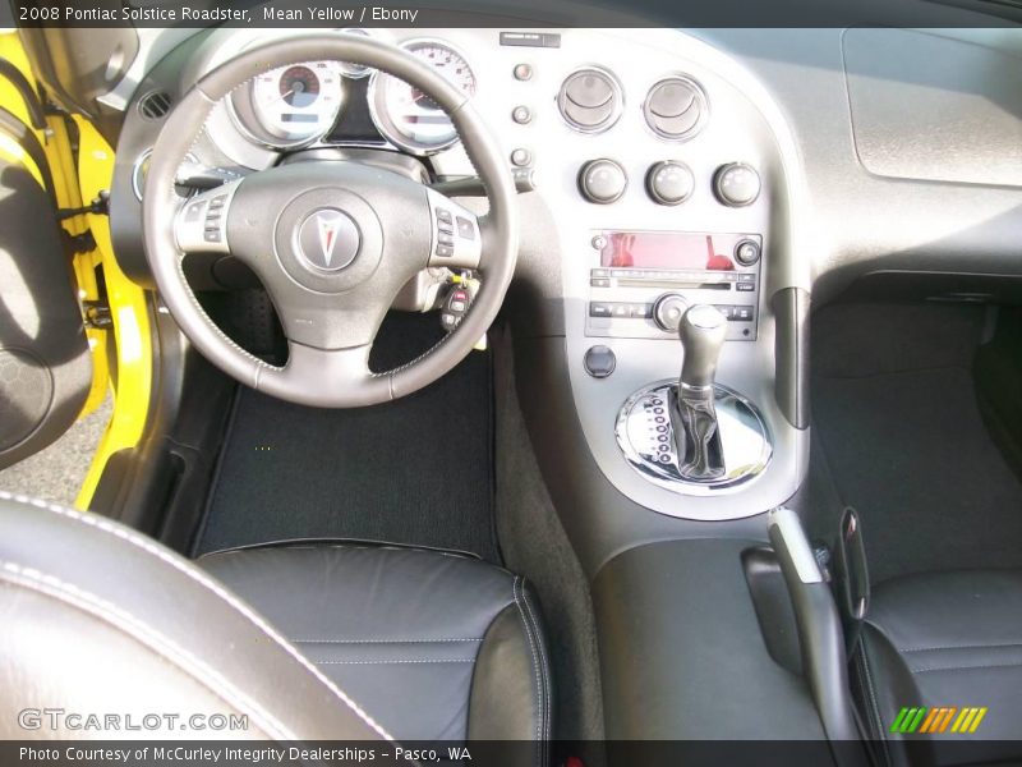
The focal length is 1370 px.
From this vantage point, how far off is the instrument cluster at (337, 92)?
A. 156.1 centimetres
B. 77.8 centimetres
A.

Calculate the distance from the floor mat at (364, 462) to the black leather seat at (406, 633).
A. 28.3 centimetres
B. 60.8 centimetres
B.

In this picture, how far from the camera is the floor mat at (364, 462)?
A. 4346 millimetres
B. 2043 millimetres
B.

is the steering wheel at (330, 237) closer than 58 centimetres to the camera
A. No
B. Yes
A.

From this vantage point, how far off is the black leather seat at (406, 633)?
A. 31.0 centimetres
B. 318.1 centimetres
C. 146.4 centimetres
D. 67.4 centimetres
C.

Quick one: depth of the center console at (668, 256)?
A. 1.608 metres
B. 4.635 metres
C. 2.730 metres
A.

